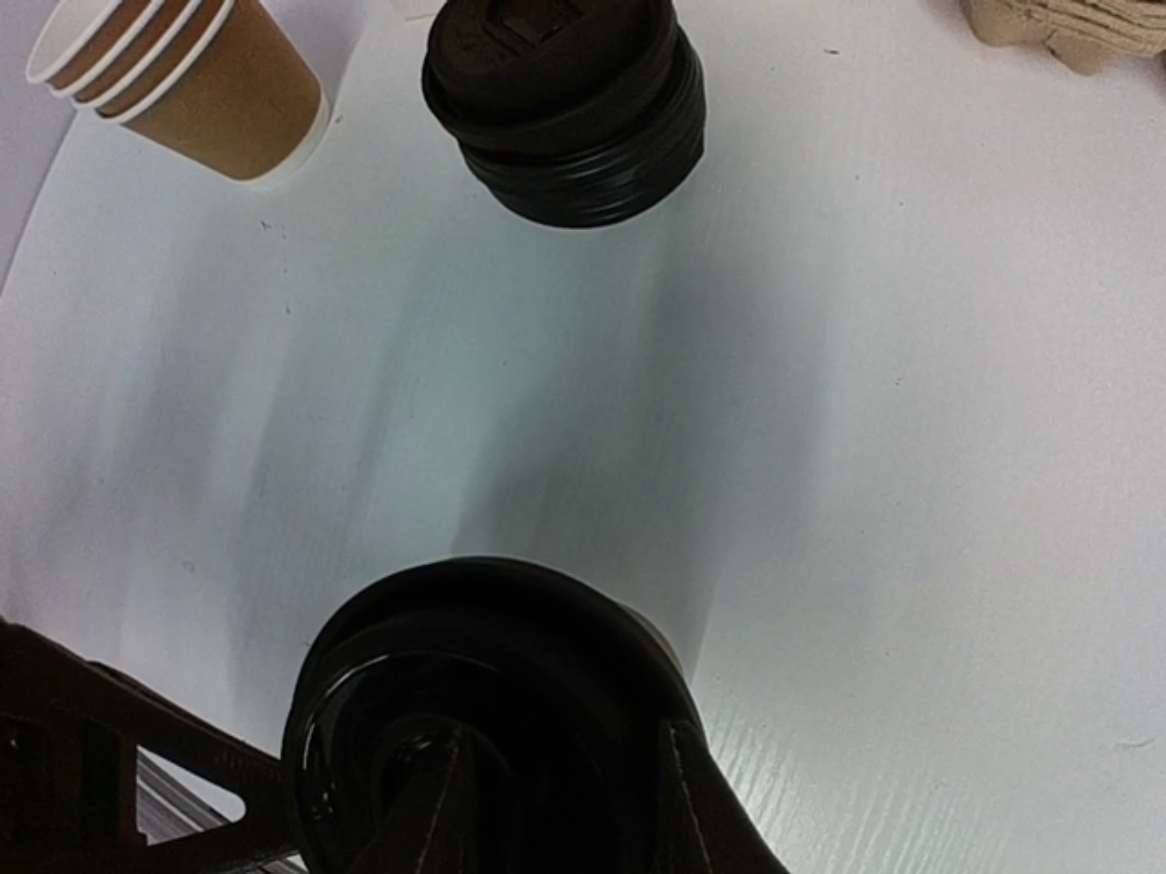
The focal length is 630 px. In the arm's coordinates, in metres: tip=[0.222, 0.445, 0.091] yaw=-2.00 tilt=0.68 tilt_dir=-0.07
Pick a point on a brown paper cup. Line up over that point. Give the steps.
Brown paper cup: pixel (245, 113)
Spot straight below the gripper: (566, 757)
Offset right in the picture ≈ -0.153 m
Offset up in the picture ≈ 0.209 m
Picture right, in the arm's axes = (cos(yaw), sin(yaw)) = (cos(-2.00), sin(-2.00)) = (-0.416, -0.909)
Picture up, in the arm's axes = (-sin(yaw), cos(yaw)) = (0.909, -0.416)
Move = offset right · picture right + offset up · picture up = -0.153 · (-0.416, -0.909) + 0.209 · (0.909, -0.416) = (0.254, 0.052) m
Goal = tip + move = (0.222, 0.445) + (0.254, 0.052) = (0.476, 0.497) m
Distance to move = √(0.254² + 0.052²) = 0.259 m
Lined up already (within 0.02 m)? 0.259 ≥ 0.02, so no
